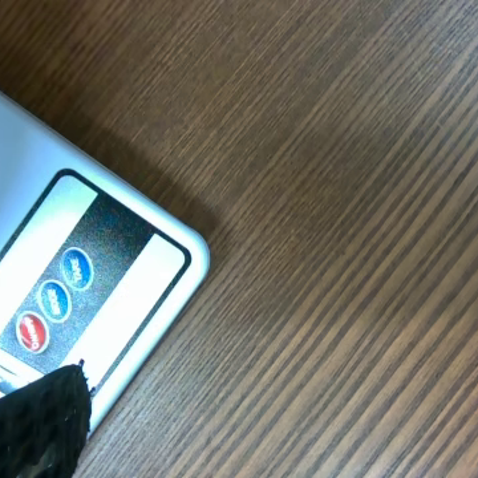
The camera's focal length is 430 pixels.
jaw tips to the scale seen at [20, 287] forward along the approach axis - 57 mm
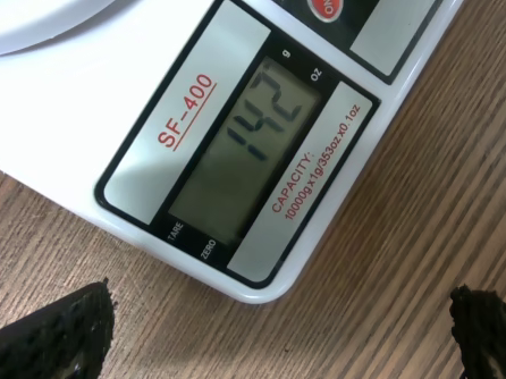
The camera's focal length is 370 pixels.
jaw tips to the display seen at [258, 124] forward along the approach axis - 30 mm
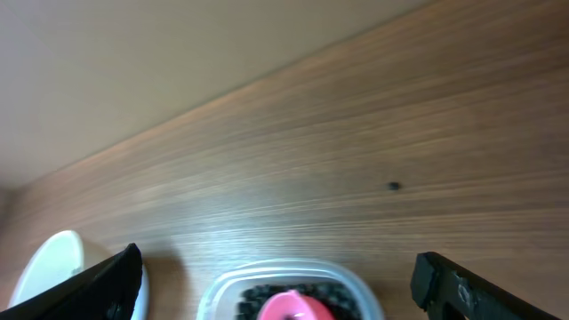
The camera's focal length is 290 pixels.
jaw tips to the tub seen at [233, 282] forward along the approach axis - 121 mm
